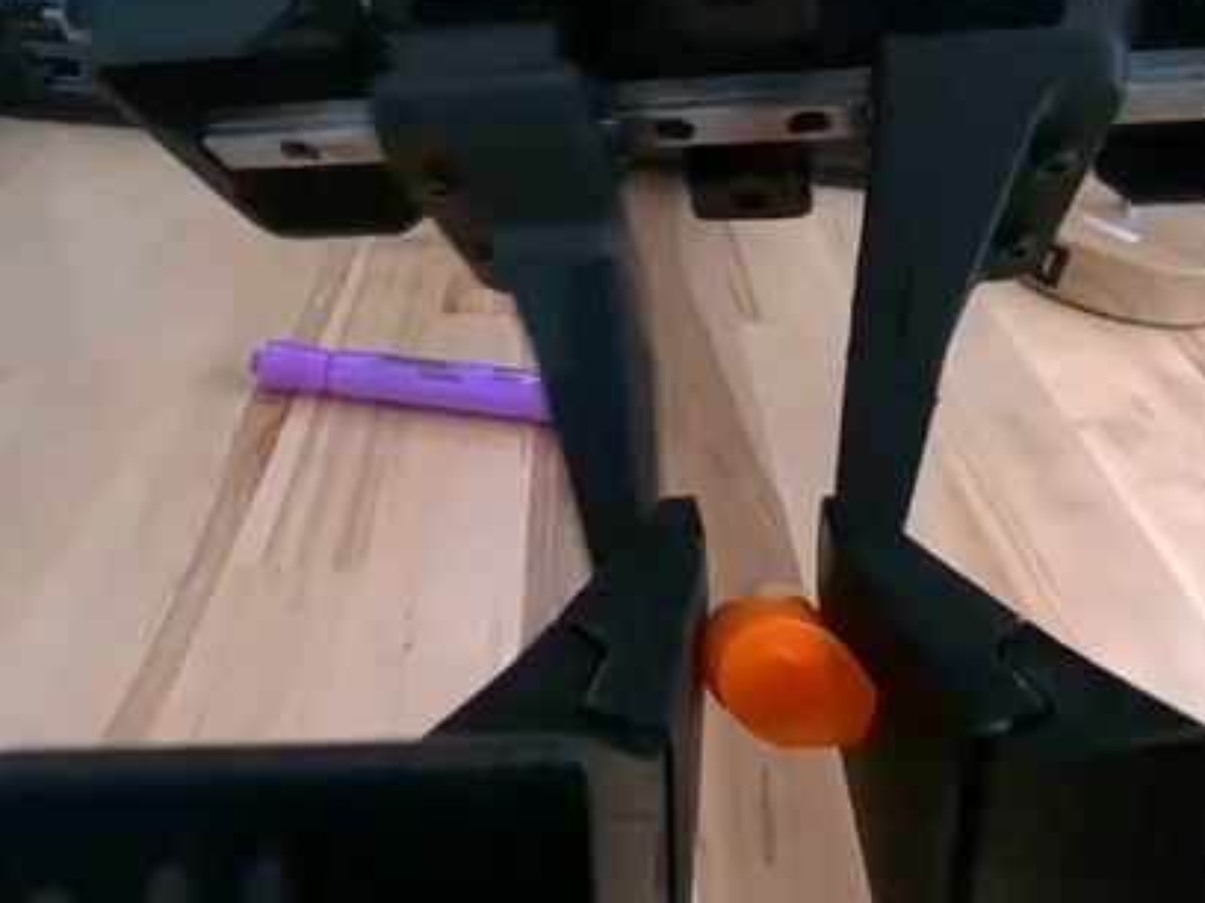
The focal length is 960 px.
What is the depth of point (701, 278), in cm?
46.6
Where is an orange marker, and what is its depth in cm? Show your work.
Location: (787, 680)
Edge pixels: (743, 720), (829, 635)
Span in the image = √((829 - 743)² + (720 - 635)²) = 121 px
Real span ≈ 1.0 cm
Depth = focal length × real span / span in the image = 960 × 1.0 / 121 = 7.9 cm
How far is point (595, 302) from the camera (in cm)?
12.6
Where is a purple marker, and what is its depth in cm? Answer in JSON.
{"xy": [293, 370], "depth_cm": 34.7}
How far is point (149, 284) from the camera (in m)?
0.401
